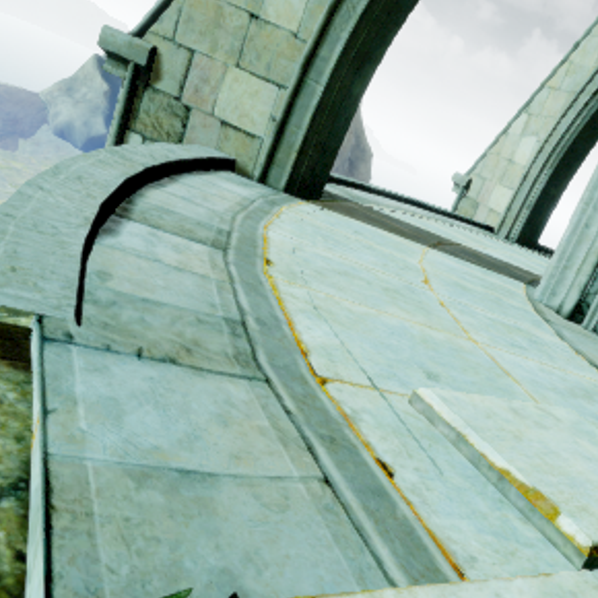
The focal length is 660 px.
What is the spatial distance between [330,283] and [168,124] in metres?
3.25

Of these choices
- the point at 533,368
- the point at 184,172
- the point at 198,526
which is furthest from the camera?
the point at 184,172

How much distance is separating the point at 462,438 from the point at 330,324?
0.89m

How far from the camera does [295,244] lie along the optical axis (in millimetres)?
3837

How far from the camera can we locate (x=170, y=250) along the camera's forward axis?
9.16 ft

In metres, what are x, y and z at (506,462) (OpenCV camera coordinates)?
(0.57, 0.45, 1.71)

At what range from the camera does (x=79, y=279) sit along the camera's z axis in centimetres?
186

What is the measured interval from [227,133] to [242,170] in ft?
1.03

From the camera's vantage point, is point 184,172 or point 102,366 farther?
point 184,172

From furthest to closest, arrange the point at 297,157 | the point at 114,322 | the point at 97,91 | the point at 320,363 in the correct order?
the point at 97,91
the point at 297,157
the point at 320,363
the point at 114,322

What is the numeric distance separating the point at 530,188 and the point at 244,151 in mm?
6178

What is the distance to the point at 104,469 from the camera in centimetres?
125

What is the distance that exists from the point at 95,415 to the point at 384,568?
67 centimetres

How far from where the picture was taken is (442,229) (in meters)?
7.93

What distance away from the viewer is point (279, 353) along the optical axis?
2112 mm

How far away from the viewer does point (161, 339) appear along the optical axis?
1911mm

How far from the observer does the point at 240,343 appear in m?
2.08

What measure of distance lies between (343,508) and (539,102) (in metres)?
10.6

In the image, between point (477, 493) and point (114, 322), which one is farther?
point (114, 322)

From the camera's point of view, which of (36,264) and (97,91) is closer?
(36,264)

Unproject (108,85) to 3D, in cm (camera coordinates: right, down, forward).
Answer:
(-1616, -1831, 6378)

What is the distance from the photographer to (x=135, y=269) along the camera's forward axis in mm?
2415

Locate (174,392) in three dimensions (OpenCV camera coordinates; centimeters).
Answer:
(-29, 23, 163)
